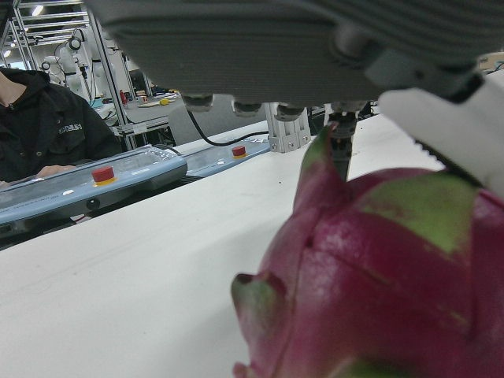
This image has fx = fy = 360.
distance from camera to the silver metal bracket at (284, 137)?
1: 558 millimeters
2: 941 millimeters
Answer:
1
